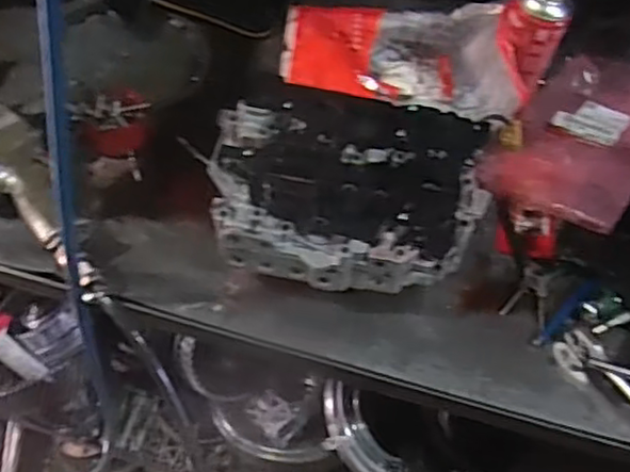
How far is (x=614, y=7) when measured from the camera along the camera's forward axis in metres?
0.949

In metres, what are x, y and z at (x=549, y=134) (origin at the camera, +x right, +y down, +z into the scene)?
(0.284, -0.123, 0.839)

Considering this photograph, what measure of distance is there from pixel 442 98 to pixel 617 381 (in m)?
0.409

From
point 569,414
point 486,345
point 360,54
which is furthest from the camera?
point 360,54

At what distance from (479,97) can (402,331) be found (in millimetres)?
328

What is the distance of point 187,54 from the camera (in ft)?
3.095

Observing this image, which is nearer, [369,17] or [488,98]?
[488,98]

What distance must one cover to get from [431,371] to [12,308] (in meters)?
0.663

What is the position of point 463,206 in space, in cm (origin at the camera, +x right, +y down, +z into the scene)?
(13.8, -2.8, 65.1)

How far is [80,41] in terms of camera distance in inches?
37.39

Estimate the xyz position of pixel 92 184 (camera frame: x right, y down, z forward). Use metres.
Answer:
(-0.244, -0.057, 0.804)

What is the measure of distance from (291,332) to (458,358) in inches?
6.47

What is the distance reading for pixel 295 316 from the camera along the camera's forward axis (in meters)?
0.688

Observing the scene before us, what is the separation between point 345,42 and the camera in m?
0.947

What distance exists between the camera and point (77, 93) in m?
0.772

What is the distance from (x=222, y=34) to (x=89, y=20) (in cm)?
17.1

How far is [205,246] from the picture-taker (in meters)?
0.749

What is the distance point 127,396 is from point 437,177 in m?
0.641

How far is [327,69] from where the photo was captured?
914mm

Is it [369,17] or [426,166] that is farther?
[369,17]

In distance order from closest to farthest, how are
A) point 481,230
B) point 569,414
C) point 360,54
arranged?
point 569,414 → point 481,230 → point 360,54

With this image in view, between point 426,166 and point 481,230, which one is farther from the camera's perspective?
point 481,230

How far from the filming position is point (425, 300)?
72.1 cm
